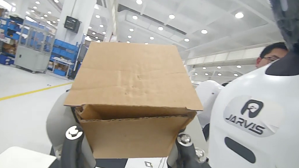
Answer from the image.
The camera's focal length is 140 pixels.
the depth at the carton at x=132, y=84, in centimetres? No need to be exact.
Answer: about 9 cm
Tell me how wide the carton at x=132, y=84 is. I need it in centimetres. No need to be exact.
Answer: about 8 cm
